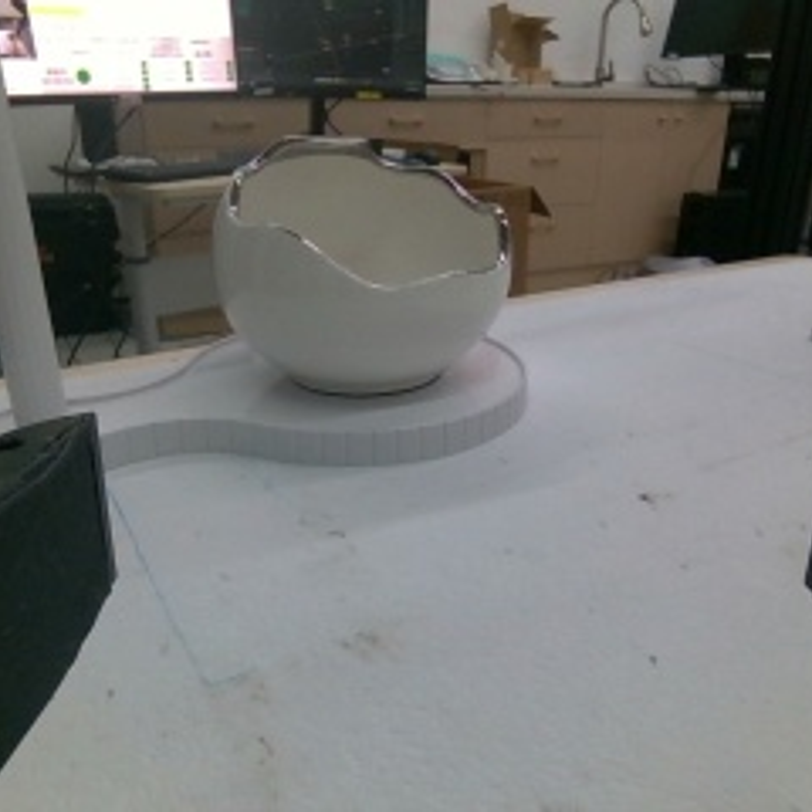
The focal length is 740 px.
Let's figure out how wide the white egg-shaped bowl is. I need it in mm. No need to be exact. Answer in JSON.
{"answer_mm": 123}
From the camera, how far is the white egg-shaped bowl in mm? No need to be exact. Answer in JSON.
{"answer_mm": 374}
